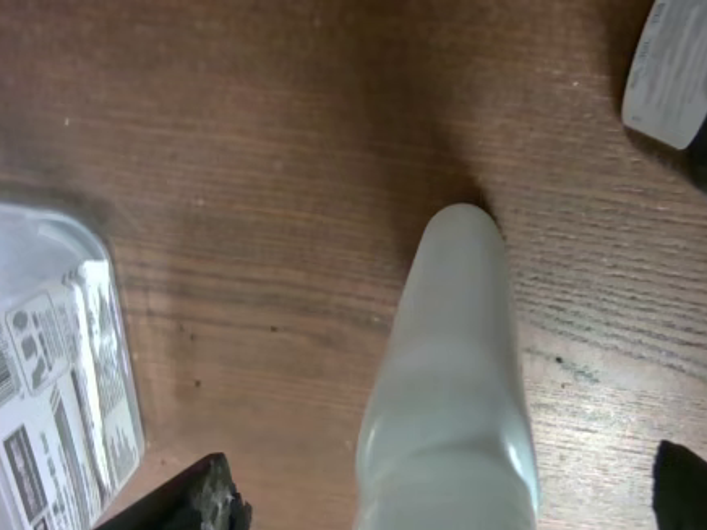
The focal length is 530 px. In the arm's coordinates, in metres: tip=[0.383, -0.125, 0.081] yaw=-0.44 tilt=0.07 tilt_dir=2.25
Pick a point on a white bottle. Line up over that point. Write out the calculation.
White bottle: at (446, 448)
Where the gripper would land: (441, 289)
Error right in the image ≈ 0.005 m
Error up in the image ≈ 0.016 m, after correcting for the viewing angle (in raw pixels, the point is below the landing spot)
Image right, in the arm's axes = (cos(yaw), sin(yaw)) = (cos(-0.44), sin(-0.44)) = (0.905, -0.426)
Image up, in the arm's axes = (-sin(yaw), cos(yaw)) = (0.426, 0.905)
Move = error right × image right + error up × image up = 0.005 × (0.905, -0.426) + 0.016 × (0.426, 0.905) = (0.011, 0.012) m
New position = tip + move = (0.383, -0.125) + (0.011, 0.012) = (0.394, -0.113) m
Distance to move = √(0.011² + 0.012²) = 0.016 m
Lined up before moving (within 0.02 m)? 0.016 < 0.02, so yes
